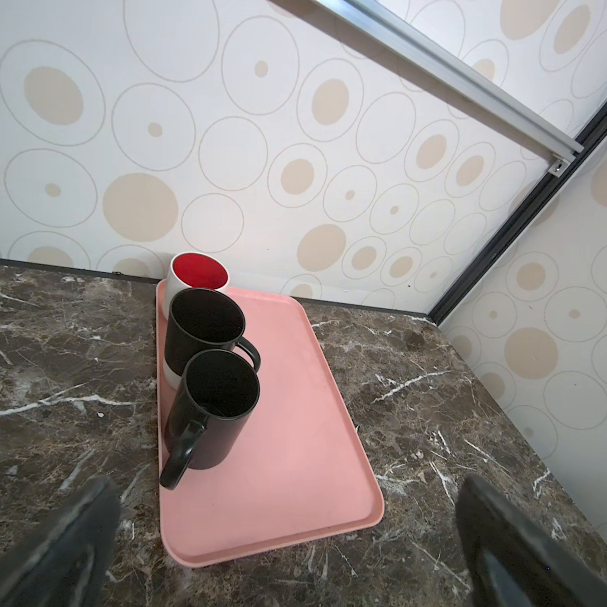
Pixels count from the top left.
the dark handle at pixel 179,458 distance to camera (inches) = 11.8
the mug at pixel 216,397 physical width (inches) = 2.8
